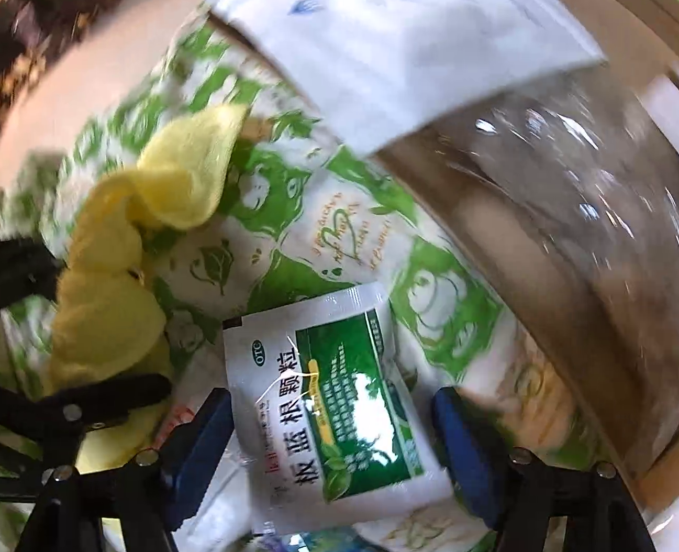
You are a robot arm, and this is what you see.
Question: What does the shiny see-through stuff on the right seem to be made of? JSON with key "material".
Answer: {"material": "clear plastic film"}

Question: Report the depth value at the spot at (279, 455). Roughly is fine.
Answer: Its depth is about 96 mm.

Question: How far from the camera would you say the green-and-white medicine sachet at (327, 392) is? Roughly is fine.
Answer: Depth: 100 mm.

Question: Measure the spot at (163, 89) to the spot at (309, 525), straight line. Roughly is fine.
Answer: 211 mm or so.

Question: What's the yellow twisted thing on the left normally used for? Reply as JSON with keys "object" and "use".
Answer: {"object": "yellow cloth", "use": "wiping and cleaning surfaces"}

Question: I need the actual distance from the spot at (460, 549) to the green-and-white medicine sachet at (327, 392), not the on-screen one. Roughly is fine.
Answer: ~83 mm

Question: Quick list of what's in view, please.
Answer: Green-and-white sachet, yellow cloth, leaf-patterned bag, clear plastic, white packet, gripper jaws

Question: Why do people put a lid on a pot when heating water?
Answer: A lid keeps the heat in, so the water boils faster.

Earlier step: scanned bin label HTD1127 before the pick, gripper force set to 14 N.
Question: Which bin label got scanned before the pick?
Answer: The scanned bin label was HTD1127.

